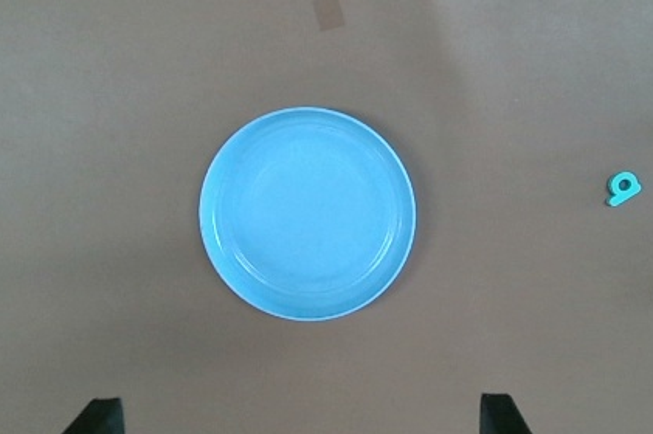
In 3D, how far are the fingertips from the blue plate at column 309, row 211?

~405 mm.

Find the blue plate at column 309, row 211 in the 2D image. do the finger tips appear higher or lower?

Lower.

